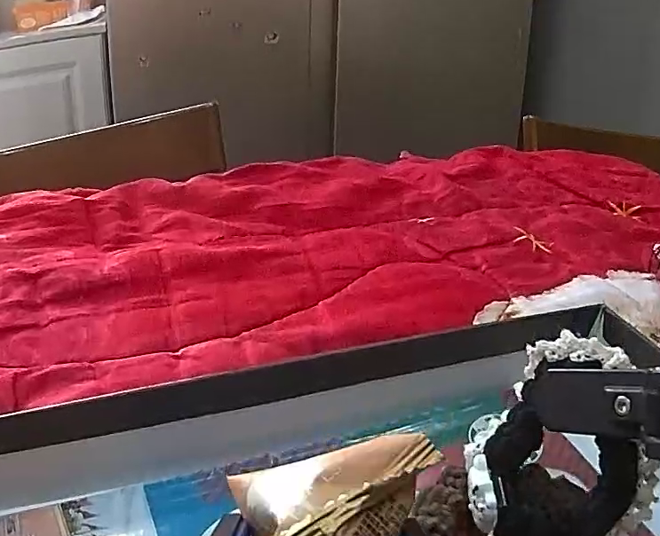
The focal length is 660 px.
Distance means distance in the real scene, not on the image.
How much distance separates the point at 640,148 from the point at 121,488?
731 millimetres

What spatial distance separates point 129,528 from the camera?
19.5 centimetres

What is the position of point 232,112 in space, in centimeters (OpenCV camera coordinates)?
(-19.4, -31.8, 130.5)

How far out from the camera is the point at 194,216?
431 mm

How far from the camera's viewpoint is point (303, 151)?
138.0 centimetres

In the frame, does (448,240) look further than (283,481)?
Yes

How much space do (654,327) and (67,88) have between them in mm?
1511

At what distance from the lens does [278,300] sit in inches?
13.43

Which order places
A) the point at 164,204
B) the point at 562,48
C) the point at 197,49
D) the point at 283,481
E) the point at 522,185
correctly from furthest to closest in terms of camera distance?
the point at 562,48 > the point at 197,49 > the point at 522,185 > the point at 164,204 > the point at 283,481

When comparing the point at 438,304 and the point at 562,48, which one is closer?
the point at 438,304

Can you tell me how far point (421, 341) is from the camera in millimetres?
247

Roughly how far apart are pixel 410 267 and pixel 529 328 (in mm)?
122

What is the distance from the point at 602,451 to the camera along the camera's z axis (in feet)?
0.570

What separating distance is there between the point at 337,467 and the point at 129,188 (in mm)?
364

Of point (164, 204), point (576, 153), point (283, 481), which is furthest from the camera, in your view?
point (576, 153)

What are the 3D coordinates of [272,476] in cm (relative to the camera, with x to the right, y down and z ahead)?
(-1.3, 4.7, 14.4)

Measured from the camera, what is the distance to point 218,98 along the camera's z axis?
4.216 ft

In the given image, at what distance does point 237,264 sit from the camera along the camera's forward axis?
1.217 ft

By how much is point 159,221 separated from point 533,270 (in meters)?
0.239

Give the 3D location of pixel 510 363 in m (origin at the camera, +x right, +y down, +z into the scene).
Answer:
(0.075, 0.038, 0.264)

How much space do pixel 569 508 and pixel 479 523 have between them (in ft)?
0.093

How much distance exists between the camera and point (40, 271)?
1.160ft

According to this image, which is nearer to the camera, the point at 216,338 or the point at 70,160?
the point at 216,338
